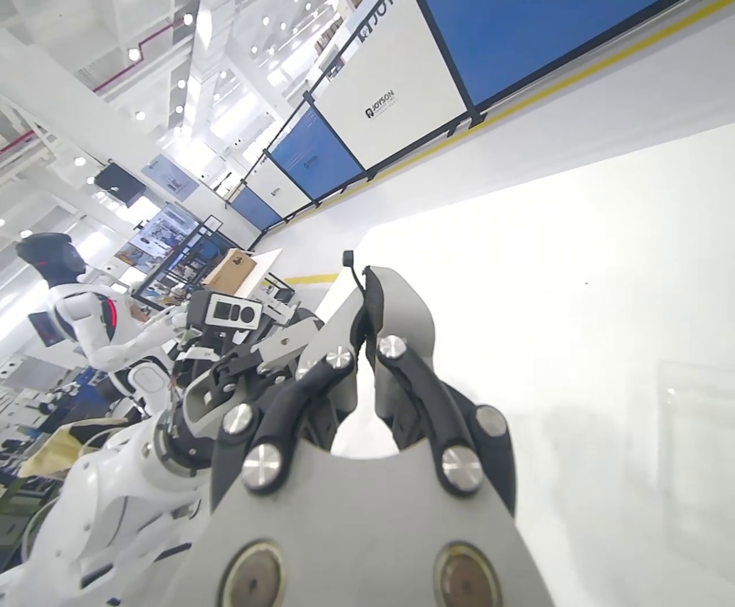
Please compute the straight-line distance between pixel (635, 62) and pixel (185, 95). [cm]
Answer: ~634.4cm
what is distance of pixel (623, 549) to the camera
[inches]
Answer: Roughly 7.0in from the viewpoint.
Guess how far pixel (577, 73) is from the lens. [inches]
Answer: Depth: 73.6in.
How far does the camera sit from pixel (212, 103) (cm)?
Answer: 480.8cm or so.
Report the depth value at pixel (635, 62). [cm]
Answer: Depth: 156.2cm.
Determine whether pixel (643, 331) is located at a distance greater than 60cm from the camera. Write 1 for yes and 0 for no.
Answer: 0
